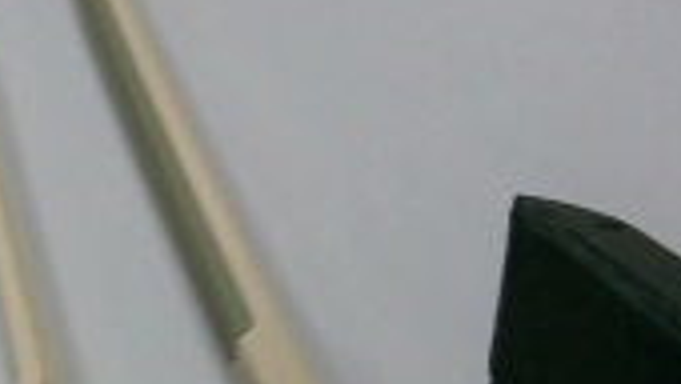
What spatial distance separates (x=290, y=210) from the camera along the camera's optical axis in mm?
251

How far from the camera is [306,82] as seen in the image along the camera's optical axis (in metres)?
0.286

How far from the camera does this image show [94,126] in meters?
0.265

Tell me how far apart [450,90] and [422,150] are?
28 mm

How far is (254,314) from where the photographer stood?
0.730ft

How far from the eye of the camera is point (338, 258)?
24.1cm

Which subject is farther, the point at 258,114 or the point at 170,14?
the point at 170,14

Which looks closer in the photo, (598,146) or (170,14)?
(598,146)

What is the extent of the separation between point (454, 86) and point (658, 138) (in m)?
0.060

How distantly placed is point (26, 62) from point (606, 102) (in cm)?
18.5

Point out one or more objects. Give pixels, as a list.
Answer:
- cream hanger [182, 166]

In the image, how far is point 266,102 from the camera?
278 mm

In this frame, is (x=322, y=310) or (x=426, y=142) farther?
(x=426, y=142)

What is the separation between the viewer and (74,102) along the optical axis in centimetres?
27.1

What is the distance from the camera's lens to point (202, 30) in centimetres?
29.9

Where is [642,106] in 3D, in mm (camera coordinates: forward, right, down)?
(289, 89, -26)

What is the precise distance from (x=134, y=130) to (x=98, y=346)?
77 mm

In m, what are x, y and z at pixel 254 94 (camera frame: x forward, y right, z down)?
(0.280, -0.028, -0.031)
